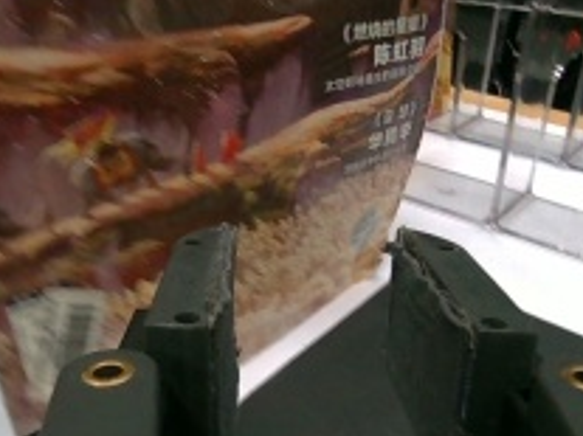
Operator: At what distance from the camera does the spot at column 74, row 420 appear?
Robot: 0.060 m.
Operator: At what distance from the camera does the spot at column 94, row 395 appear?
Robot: 0.065 m.
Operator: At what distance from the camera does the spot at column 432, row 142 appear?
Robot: 0.442 m.
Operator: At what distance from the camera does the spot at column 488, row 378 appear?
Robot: 0.075 m.
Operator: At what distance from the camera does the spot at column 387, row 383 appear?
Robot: 0.191 m.
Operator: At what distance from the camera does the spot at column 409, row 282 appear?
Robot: 0.095 m.
